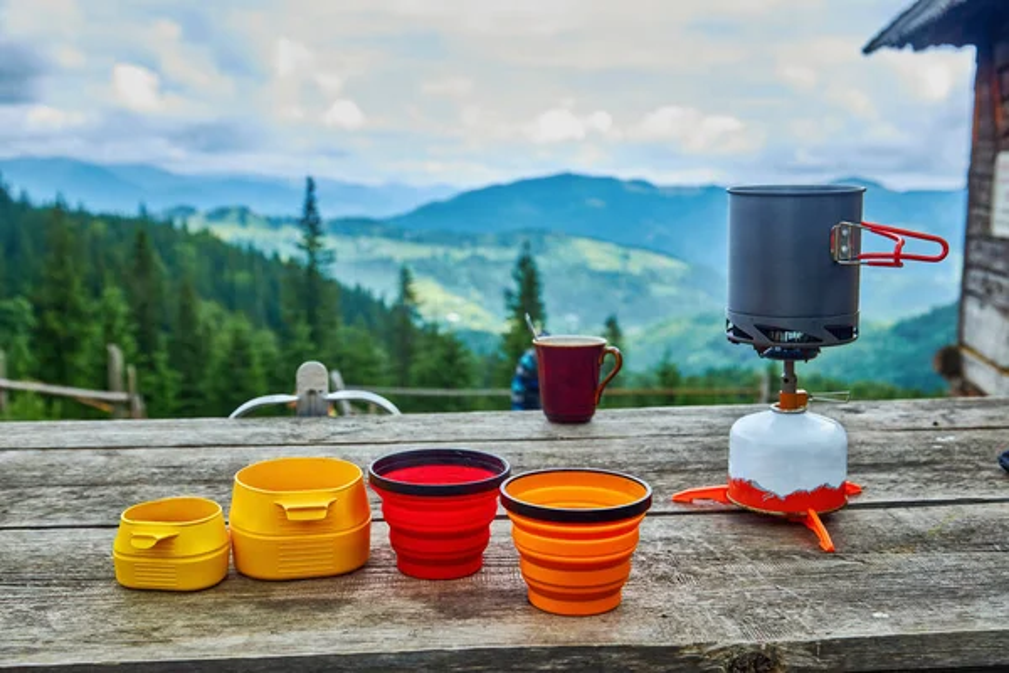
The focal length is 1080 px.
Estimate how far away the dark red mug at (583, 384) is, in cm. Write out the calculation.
Opposite edges: (536, 365), (622, 365)
True span ≈ 18.4 cm
Span in pixels = 622 − 536 = 86 px
Distance = focal length × true span ÷ span in pixels = 1080 × 18.4 ÷ 86 = 231.1 cm
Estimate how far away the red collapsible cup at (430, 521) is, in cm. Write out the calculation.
Opposite edges: (367, 474), (510, 474)
True span ≈ 18.6 cm
Span in pixels = 510 − 367 = 143 px
Distance = focal length × true span ÷ span in pixels = 1080 × 18.6 ÷ 143 = 140.5 cm
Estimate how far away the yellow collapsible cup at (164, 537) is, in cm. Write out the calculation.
Opposite edges: (112, 543), (231, 543)
True span ≈ 15.2 cm
Span in pixels = 231 − 112 = 119 px
Distance = focal length × true span ÷ span in pixels = 1080 × 15.2 ÷ 119 = 137.9 cm
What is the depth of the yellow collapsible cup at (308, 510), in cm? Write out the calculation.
Opposite edges: (228, 518), (371, 518)
True span ≈ 18.8 cm
Span in pixels = 371 − 228 = 143 px
Distance = focal length × true span ÷ span in pixels = 1080 × 18.8 ÷ 143 = 142.0 cm
